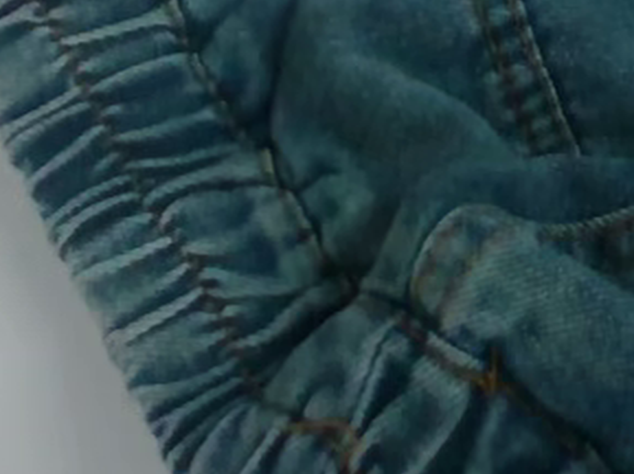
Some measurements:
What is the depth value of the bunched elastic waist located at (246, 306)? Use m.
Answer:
Roughly 0.234 meters.
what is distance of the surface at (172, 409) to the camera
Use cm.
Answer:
Roughly 23.1 centimeters.
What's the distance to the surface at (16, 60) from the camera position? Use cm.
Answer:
Roughly 24.8 centimeters.
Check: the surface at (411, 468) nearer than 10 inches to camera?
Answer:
Yep.
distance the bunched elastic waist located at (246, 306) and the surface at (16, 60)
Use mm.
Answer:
Roughly 65 millimeters.
